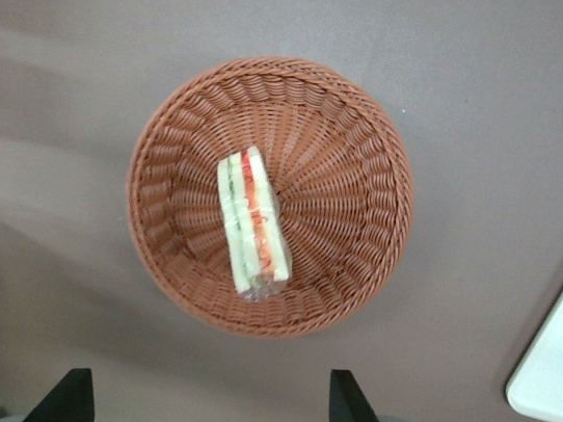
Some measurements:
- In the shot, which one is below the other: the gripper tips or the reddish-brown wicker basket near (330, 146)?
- The gripper tips appear below the reddish-brown wicker basket near (330, 146) in the shot.
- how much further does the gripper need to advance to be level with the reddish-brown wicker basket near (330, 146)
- Around 28.4 cm to go.
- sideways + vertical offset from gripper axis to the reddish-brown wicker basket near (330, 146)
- It's 10.5 cm right and 11.2 cm up.
